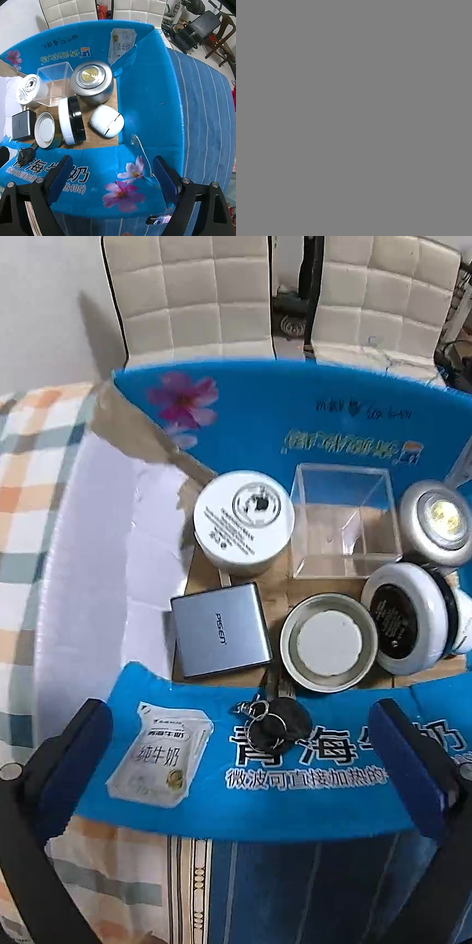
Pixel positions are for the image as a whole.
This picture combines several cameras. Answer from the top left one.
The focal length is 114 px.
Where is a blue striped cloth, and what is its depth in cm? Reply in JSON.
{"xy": [206, 103], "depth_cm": 21.5}
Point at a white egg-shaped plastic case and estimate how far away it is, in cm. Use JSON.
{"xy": [106, 123], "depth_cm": 17.8}
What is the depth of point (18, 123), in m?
0.174
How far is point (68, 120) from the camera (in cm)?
13.6
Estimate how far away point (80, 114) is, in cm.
14.2
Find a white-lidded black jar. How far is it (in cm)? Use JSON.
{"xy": [71, 120], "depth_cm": 14.0}
